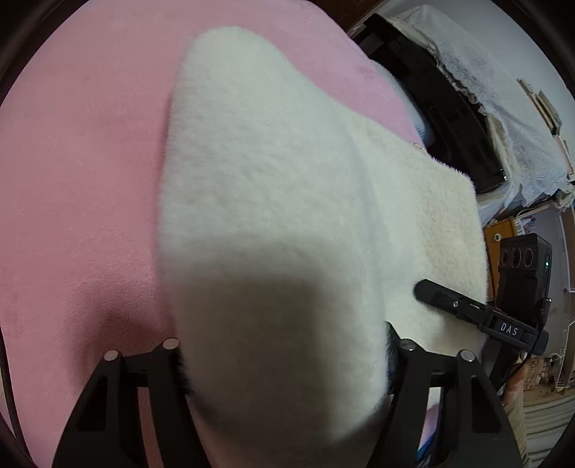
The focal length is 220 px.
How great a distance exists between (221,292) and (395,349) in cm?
7.7

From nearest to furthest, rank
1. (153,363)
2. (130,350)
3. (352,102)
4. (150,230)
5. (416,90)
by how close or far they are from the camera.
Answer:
(153,363) → (130,350) → (150,230) → (352,102) → (416,90)

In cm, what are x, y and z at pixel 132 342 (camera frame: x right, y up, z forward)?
(-10.0, -6.3, 10.8)

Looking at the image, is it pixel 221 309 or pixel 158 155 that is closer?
pixel 221 309

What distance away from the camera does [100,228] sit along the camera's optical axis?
0.385 feet

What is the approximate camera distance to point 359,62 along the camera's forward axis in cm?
41.8

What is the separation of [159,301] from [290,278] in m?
0.10

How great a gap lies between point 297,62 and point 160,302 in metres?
0.40

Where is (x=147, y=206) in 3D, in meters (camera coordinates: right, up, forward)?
(-0.102, 0.028, 0.138)

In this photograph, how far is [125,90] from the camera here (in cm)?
15.3

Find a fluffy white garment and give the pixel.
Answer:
(288, 202)

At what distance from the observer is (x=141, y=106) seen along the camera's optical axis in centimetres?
15.6

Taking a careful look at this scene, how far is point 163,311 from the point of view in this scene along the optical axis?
12.4cm

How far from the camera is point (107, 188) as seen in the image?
0.420 ft

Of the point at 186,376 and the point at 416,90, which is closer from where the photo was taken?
the point at 186,376

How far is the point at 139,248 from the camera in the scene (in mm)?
128

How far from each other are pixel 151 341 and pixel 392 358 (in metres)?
0.14

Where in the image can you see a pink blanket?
(79, 186)

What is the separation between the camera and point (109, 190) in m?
0.13
